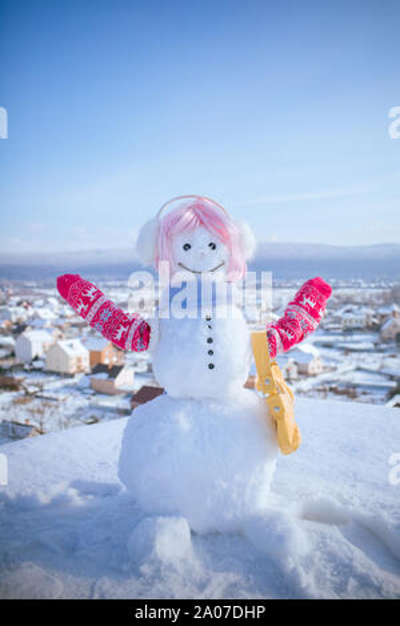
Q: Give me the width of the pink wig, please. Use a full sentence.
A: The width of the pink wig is 19.1 centimetres.
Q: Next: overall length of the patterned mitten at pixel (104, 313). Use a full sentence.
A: End to end, the patterned mitten at pixel (104, 313) spans about 25.5 centimetres.
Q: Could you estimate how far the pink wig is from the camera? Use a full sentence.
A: Along the camera's viewing axis, the pink wig is 99.0 centimetres out.
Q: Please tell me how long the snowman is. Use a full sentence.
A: Physically, the snowman is about 70.5 centimetres in length.
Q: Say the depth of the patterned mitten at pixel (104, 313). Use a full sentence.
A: The image puts the patterned mitten at pixel (104, 313) at a depth of 99.6 centimetres.
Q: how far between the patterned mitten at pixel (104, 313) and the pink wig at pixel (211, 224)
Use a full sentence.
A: From the patterned mitten at pixel (104, 313) to the pink wig at pixel (211, 224) it is 31.1 centimetres.
